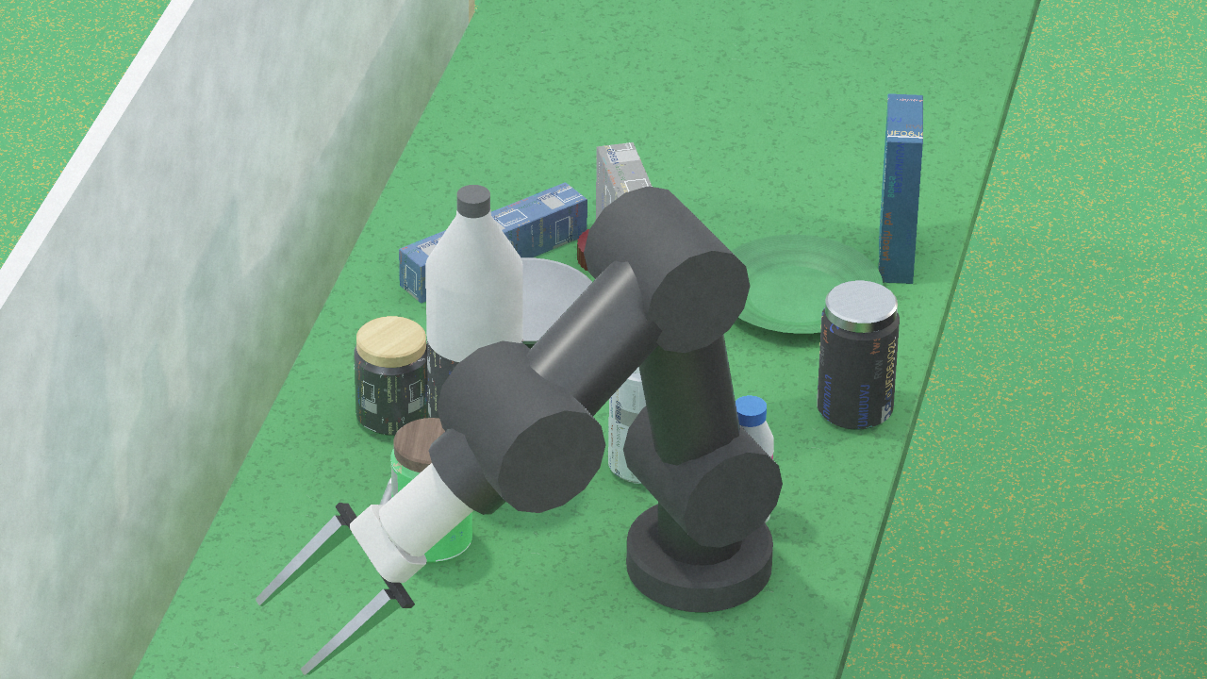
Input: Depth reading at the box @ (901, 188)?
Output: 3.89m
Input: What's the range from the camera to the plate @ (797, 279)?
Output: 3.96m
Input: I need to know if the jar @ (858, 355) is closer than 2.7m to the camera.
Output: No
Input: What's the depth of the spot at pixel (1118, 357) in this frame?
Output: 5.15m
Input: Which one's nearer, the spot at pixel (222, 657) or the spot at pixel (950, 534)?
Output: The spot at pixel (222, 657)
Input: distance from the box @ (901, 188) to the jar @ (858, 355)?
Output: 0.25m
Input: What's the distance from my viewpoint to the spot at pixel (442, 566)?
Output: 3.60m
